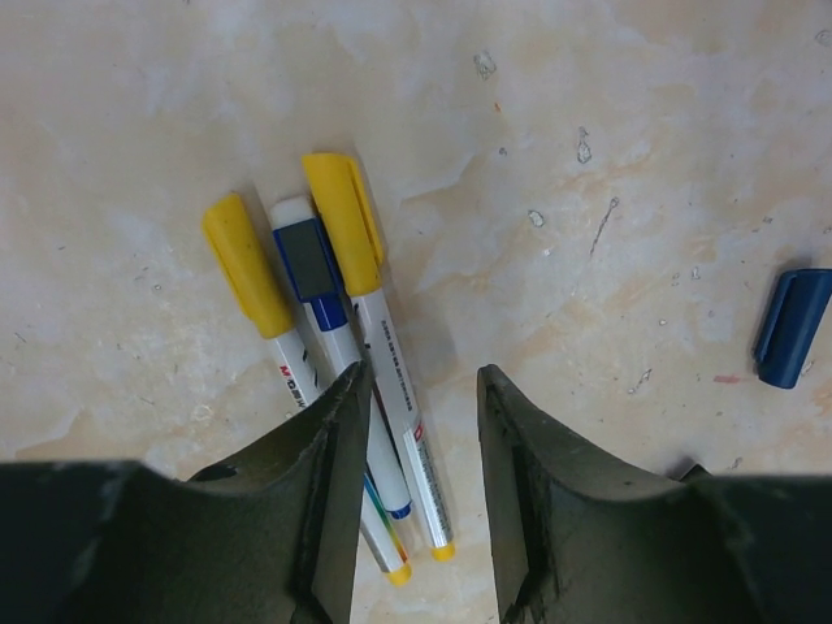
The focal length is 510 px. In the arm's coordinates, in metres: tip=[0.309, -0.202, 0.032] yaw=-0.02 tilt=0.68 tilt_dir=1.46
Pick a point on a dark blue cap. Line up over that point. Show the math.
Dark blue cap: at (801, 293)
Going straight down, the gripper lands at: (422, 360)
Offset right in the image ≈ 0.124 m
Offset up in the image ≈ 0.021 m
Image right, in the arm's axes = (cos(yaw), sin(yaw)) = (cos(-0.02), sin(-0.02)) = (1.000, -0.020)
Image up, in the arm's axes = (-sin(yaw), cos(yaw)) = (0.020, 1.000)
Move = offset right × image right + offset up × image up = 0.124 × (1.000, -0.020) + 0.021 × (0.020, 1.000) = (0.124, 0.019) m
New position = tip + move = (0.309, -0.202) + (0.124, 0.019) = (0.433, -0.183) m
Distance to move = √(0.124² + 0.019²) = 0.125 m
Lined up before moving (within 0.02 m)? 0.125 ≥ 0.02, so no
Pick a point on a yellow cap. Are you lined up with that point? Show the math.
Yellow cap: at (226, 226)
Going straight down, the gripper lands at: (422, 360)
Offset right in the image ≈ -0.055 m
Offset up in the image ≈ 0.044 m
Image right, in the arm's axes = (cos(yaw), sin(yaw)) = (cos(-0.02), sin(-0.02)) = (1.000, -0.020)
Image up, in the arm's axes = (-sin(yaw), cos(yaw)) = (0.020, 1.000)
Move = offset right × image right + offset up × image up = -0.055 × (1.000, -0.020) + 0.044 × (0.020, 1.000) = (-0.054, 0.045) m
New position = tip + move = (0.309, -0.202) + (-0.054, 0.045) = (0.255, -0.157) m
Distance to move = √((-0.054)² + 0.045²) = 0.070 m
Lined up (within 0.02 m)? 0.070 ≥ 0.02, so no
